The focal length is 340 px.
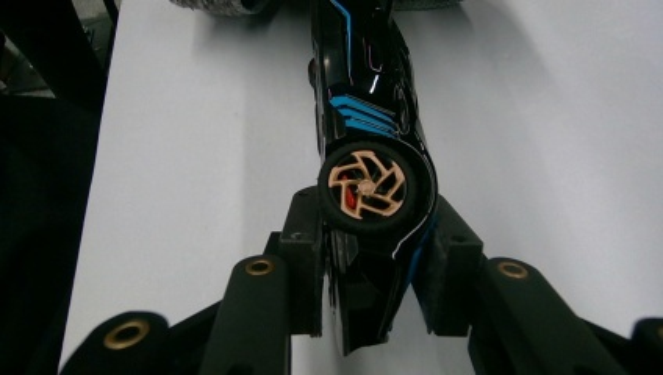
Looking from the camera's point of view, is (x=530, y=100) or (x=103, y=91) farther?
(x=103, y=91)

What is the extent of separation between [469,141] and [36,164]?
10.70 inches

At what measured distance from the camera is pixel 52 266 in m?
0.189

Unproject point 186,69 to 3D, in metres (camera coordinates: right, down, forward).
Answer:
(-0.076, -0.062, 0.179)

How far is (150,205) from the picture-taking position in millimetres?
145

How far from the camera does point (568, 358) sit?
4.6cm

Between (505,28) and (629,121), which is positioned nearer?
(629,121)

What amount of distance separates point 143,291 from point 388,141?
113 millimetres

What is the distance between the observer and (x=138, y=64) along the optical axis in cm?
18.1

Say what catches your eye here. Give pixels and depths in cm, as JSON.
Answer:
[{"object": "black toy car", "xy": [368, 117], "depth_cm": 7.5}]

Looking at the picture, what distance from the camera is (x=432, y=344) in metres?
0.117

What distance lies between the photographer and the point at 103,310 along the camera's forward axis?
0.127 m

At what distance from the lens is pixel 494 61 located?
0.172 meters

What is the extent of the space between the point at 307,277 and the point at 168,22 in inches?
7.52

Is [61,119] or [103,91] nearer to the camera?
[61,119]

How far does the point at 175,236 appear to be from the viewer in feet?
0.455

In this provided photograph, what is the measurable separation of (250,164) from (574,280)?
136 mm

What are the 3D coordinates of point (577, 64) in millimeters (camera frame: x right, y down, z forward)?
(124, -62, 169)
